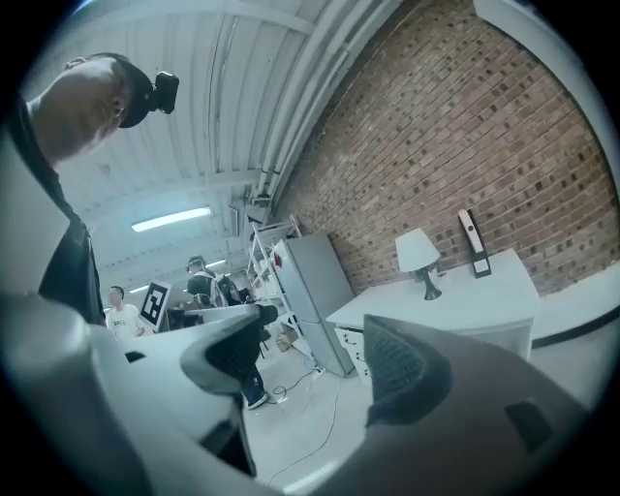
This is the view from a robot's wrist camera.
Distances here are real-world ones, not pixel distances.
Question: Measure point <311, 318> to point <420, 154>, straight line. No need to be exact. Use a full sentence.
Answer: The distance separating point <311, 318> and point <420, 154> is roughly 1.5 m.

Question: Measure point <311, 199> to point <426, 255>, straight line. No need to be exact. Use a full sentence.
Answer: The distance separating point <311, 199> and point <426, 255> is roughly 1.4 m.

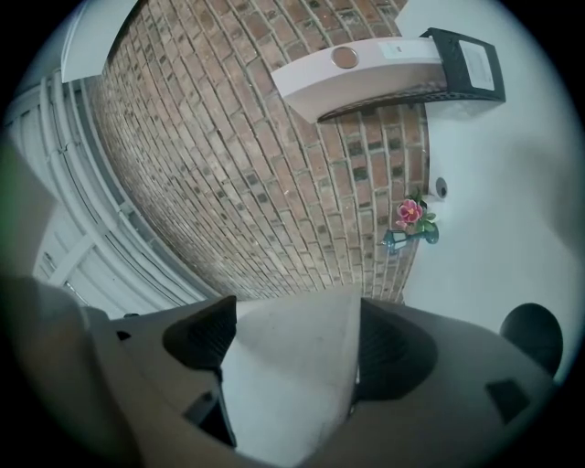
Question: Measure point <365, 241> to point <186, 224>, straight line. No need to be exact. Use a full sentence.
Answer: The distance separating point <365, 241> and point <186, 224> is roughly 1.0 m.

Question: Measure point <217, 139> to point <367, 187>, straight line. No need to be exact. Use a full sentence.
Answer: The distance separating point <217, 139> and point <367, 187> is roughly 0.5 m.

